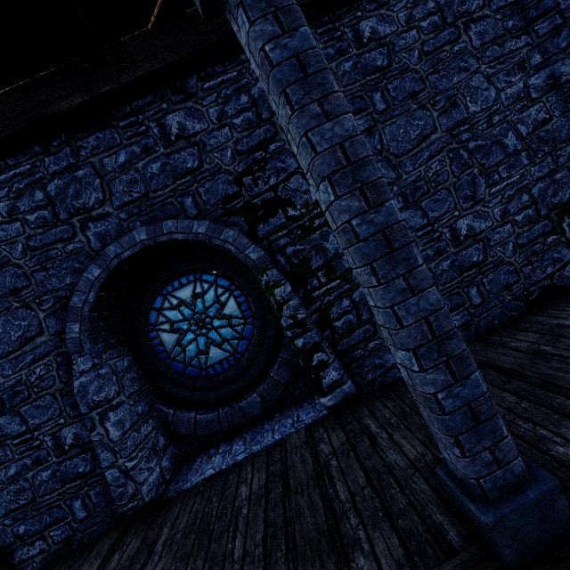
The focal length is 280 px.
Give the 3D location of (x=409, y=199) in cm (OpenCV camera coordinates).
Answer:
(203, -139, 467)

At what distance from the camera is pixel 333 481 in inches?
123

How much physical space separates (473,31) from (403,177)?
9.12 ft

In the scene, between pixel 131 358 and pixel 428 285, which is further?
pixel 131 358

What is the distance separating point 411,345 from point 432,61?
5301 millimetres

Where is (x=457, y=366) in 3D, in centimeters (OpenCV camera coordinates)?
(109, 52, 181)

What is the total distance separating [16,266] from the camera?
4.35m

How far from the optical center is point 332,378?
4297mm

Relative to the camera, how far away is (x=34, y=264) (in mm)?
4363

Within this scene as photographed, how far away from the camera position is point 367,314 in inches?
181

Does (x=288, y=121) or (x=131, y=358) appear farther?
(x=131, y=358)

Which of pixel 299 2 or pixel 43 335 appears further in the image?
pixel 43 335

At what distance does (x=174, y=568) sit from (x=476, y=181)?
6647mm

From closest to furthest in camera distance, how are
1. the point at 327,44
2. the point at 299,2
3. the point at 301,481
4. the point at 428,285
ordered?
the point at 428,285, the point at 301,481, the point at 299,2, the point at 327,44

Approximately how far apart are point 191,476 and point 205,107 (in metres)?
5.97

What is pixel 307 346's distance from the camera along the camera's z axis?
4.29m

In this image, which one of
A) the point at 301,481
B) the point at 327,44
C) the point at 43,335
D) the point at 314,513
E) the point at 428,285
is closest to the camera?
the point at 428,285

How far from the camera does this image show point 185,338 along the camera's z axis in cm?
557

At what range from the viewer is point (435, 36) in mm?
4746

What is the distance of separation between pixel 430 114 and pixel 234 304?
4.76m

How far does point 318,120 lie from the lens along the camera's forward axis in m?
1.79

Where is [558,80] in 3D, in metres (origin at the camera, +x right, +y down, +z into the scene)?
(4.63, -3.45, 4.82)

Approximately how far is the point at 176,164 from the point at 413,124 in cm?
391
